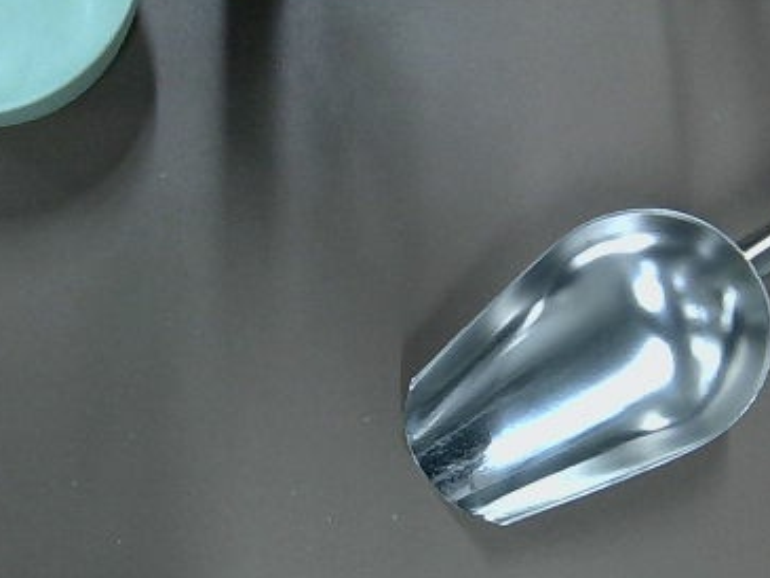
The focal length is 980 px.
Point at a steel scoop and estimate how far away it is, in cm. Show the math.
Position in the image: (625, 349)
Edges: (643, 209), (744, 411)
Apparent size = √((744 - 643)² + (411 - 209)²) = 226 px
Actual size ≈ 8.7 cm
Depth = focal length · actual size / apparent size = 980 · 8.7 / 226 = 37.7 cm
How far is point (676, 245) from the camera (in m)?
0.38
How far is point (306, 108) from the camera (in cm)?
41.7
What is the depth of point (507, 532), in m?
0.40
